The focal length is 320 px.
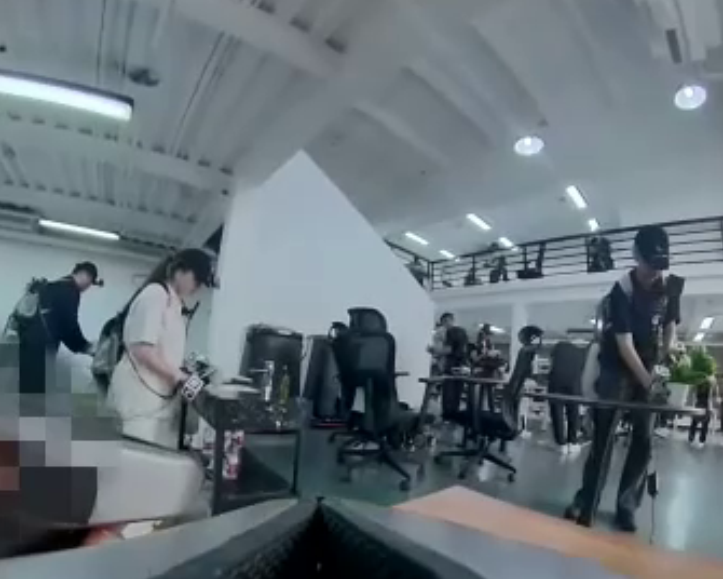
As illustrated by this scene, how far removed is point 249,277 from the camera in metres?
3.012

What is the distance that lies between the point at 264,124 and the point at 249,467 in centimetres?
249.9

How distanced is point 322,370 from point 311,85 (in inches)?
105.81

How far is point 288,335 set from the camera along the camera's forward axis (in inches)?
120.15

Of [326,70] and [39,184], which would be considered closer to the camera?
[326,70]

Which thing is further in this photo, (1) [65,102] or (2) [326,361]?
(2) [326,361]

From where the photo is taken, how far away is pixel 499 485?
6.355 ft

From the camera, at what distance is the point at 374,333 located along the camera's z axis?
1.919m

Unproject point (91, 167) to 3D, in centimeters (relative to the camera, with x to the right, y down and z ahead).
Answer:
(-293.2, -148.2, 289.0)

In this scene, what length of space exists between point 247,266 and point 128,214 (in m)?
2.515

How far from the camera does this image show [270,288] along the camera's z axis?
3216 mm

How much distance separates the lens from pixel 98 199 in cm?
355.3

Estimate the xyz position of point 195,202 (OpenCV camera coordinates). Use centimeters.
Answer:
(-206.4, -116.0, 380.3)

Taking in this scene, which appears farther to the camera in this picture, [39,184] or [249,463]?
[39,184]

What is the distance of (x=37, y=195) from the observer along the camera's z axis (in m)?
3.077

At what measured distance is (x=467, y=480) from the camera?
198.5 centimetres

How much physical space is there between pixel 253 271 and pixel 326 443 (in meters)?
1.782

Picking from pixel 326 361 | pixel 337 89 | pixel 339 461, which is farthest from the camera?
pixel 326 361

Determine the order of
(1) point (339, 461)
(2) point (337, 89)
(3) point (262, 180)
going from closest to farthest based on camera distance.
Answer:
(2) point (337, 89), (1) point (339, 461), (3) point (262, 180)

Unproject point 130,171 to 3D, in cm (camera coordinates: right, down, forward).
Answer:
(-251.9, -140.6, 308.7)

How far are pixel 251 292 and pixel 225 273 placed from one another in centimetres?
42.1

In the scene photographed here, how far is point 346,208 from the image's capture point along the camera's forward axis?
14.339ft

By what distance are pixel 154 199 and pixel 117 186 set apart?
493 millimetres
